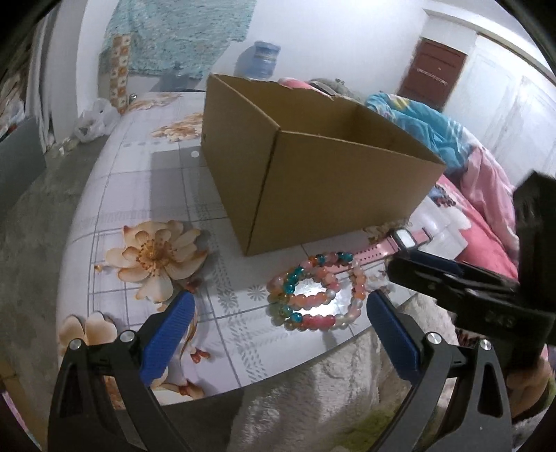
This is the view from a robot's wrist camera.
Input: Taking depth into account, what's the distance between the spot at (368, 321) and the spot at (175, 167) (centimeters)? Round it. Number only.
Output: 28
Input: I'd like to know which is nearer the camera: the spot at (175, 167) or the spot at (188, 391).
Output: spot at (188, 391)
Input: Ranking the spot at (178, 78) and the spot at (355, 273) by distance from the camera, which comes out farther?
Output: spot at (178, 78)
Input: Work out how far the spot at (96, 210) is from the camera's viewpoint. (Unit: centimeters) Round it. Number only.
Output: 16
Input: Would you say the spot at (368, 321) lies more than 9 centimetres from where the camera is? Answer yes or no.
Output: yes
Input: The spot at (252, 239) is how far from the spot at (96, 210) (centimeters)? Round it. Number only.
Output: 17
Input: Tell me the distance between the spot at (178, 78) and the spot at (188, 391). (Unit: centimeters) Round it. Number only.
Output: 214
